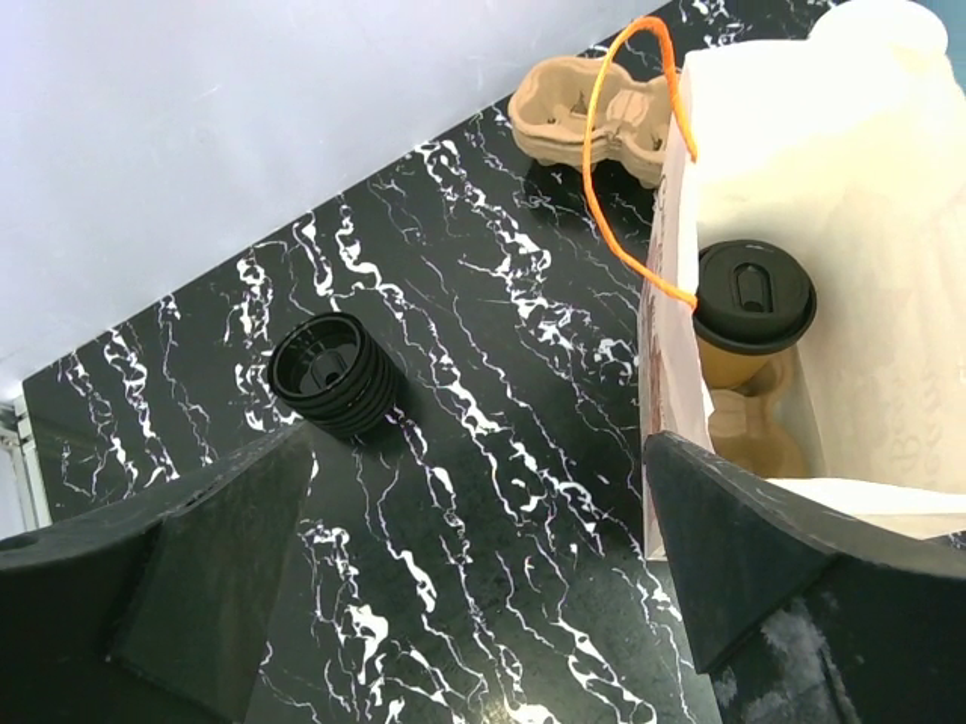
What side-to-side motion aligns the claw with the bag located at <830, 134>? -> right: 0.185 m
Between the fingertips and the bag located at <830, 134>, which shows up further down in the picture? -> the fingertips
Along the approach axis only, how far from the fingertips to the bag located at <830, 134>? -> 0.215 m
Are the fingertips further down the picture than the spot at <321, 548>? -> no
